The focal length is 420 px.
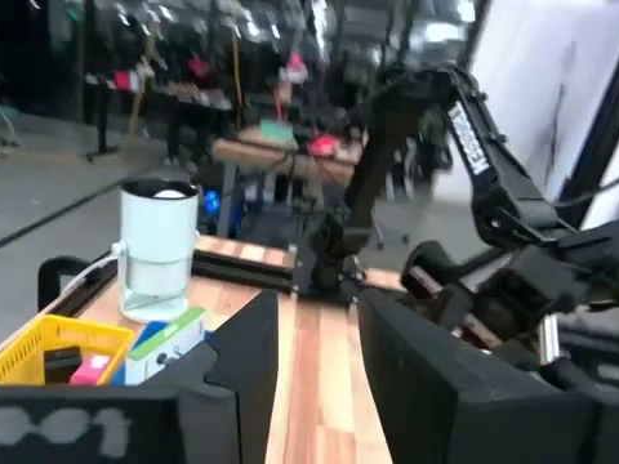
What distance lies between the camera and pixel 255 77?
4.283m

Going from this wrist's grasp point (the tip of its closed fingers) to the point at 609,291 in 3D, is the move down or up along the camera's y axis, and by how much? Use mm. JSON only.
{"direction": "down", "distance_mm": 33}

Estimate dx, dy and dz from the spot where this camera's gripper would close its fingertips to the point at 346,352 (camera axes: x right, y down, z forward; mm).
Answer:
(52, 167, 540)

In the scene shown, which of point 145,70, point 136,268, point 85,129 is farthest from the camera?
point 85,129

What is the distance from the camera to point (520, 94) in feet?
13.106

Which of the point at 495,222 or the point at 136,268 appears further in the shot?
the point at 136,268

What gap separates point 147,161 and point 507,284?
4.592m

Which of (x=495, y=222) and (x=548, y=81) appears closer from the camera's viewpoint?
(x=495, y=222)

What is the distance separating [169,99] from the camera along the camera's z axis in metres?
4.218

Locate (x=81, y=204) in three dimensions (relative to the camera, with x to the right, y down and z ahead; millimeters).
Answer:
(-1880, -229, 3328)

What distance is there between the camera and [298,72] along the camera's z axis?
2.654 m

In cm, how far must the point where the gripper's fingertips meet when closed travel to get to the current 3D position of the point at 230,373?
5.0

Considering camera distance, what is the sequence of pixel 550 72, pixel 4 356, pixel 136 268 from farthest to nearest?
pixel 550 72
pixel 136 268
pixel 4 356

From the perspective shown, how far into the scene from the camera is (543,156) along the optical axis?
13.433 ft

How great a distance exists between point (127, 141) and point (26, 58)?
149.0 centimetres

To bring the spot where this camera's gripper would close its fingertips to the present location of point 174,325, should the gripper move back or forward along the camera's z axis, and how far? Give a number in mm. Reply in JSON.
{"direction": "forward", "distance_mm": 340}

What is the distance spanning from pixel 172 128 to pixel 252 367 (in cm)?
451.8

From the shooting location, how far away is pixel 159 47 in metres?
4.335

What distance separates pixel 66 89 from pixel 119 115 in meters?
0.825

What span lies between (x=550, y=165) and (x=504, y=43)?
1.225 meters

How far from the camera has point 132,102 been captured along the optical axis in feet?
14.308

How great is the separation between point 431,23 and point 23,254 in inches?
166.10

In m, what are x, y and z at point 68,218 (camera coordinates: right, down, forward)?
(-1.804, -0.102, 3.015)

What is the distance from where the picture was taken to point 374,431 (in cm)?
51.1

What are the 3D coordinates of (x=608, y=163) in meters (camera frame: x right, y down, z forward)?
(0.467, -0.108, 0.679)

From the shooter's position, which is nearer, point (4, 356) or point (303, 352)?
point (4, 356)

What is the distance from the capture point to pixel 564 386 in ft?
1.162
